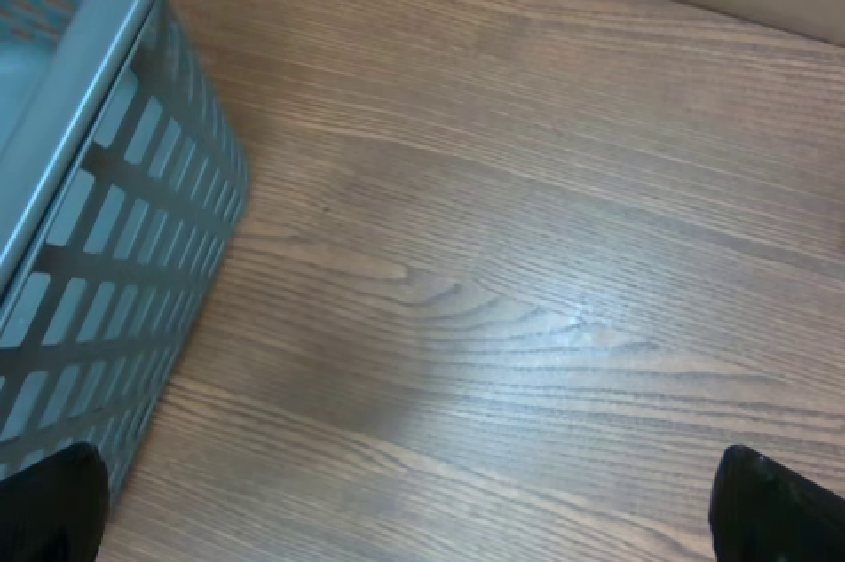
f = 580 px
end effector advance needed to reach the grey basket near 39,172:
8 cm
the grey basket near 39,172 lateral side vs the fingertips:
left
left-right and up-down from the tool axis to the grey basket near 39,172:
9 cm left, 3 cm up
